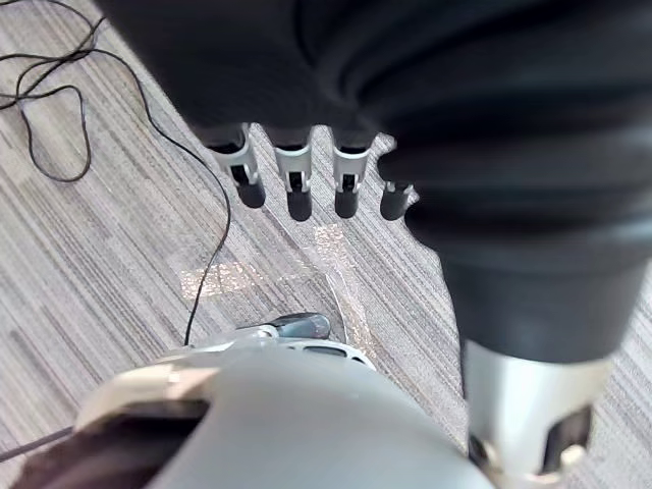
Q: Let me know the depth of pixel (75, 60).
A: Approximately 623 millimetres
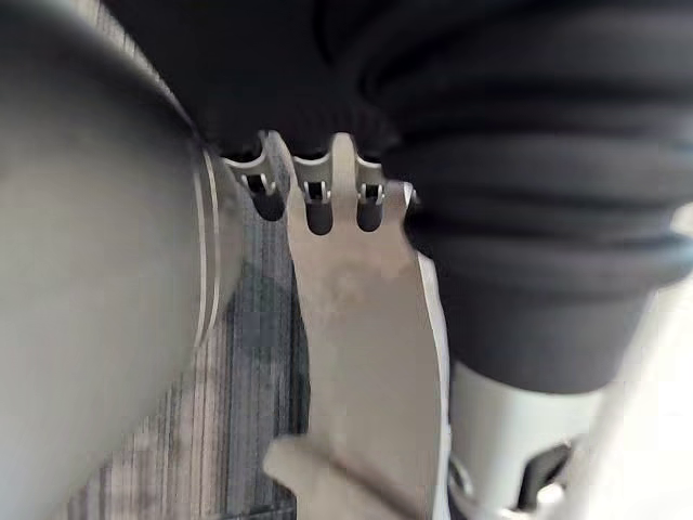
Q: Let me know the depth of pixel (263, 141).
A: Approximately 110 millimetres
